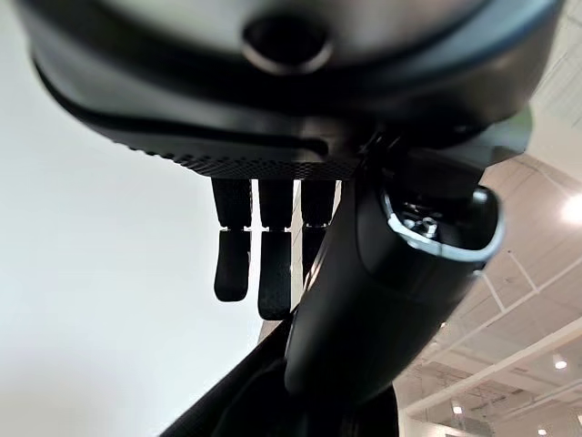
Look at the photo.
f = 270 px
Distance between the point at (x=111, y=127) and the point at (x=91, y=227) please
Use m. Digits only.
0.431
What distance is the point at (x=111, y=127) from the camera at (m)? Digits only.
0.057
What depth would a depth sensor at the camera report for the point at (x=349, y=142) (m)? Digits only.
0.057
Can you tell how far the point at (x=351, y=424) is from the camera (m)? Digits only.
0.070
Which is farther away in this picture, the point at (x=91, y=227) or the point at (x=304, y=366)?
point at (x=91, y=227)
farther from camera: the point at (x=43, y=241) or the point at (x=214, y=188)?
point at (x=43, y=241)
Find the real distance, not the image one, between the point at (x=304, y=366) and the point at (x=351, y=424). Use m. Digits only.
0.020
